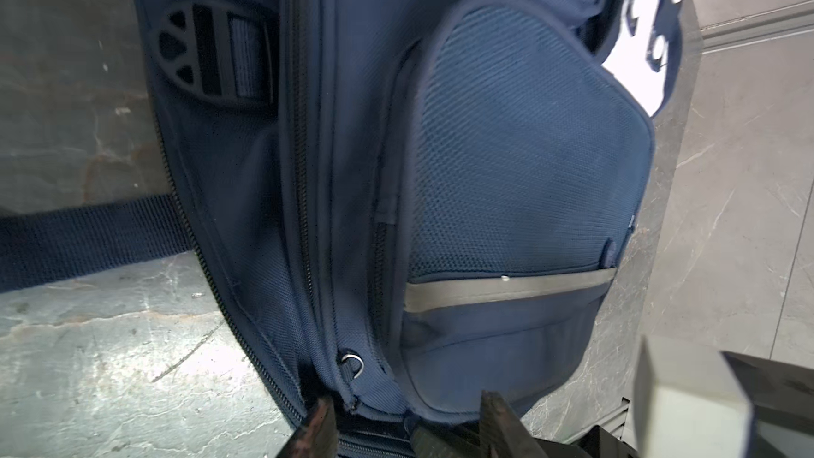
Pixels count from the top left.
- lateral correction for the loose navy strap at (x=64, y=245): 0.129 m left.
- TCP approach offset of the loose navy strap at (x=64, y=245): 0.044 m.
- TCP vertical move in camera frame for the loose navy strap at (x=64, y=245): Up.
